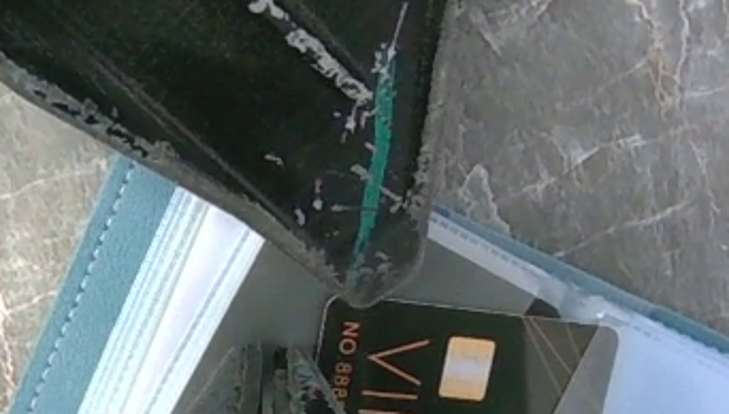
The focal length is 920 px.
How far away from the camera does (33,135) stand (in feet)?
0.513

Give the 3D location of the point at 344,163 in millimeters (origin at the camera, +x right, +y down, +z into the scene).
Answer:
(-3, -6, 123)

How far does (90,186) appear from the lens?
0.523ft

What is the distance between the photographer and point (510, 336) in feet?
0.531

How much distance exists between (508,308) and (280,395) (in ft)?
0.189

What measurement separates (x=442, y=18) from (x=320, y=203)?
0.030 meters

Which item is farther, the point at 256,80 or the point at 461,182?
the point at 461,182

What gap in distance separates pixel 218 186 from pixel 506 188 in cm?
7.0

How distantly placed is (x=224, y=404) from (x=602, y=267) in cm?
9.0

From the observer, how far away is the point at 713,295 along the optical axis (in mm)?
181

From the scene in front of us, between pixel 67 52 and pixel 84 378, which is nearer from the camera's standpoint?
pixel 67 52

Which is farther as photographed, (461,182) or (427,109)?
(461,182)

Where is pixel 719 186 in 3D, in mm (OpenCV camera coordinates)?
(65, -4, 177)

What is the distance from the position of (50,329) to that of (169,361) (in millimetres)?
23

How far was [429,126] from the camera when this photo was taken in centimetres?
12.1

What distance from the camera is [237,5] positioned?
0.105 metres

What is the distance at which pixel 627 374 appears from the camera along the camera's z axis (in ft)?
0.563

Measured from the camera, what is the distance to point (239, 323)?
15.4cm

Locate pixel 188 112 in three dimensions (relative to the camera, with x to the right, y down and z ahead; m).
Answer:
(-0.022, -0.012, 0.113)

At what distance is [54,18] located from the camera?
0.100 meters

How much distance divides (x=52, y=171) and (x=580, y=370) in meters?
0.100
